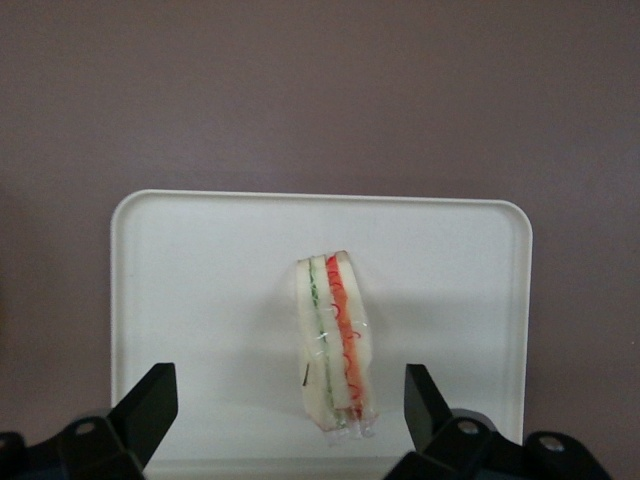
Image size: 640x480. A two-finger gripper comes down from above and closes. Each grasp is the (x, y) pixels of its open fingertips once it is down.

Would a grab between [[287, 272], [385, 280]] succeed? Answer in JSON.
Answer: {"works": false, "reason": "slips"}

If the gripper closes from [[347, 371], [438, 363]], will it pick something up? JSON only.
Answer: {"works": false, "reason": "finger_hits_object"}

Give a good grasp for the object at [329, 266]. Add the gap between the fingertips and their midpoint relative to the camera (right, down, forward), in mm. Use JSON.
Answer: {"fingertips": [[290, 339], [381, 334]], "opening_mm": 76, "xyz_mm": [11, 76, 323]}

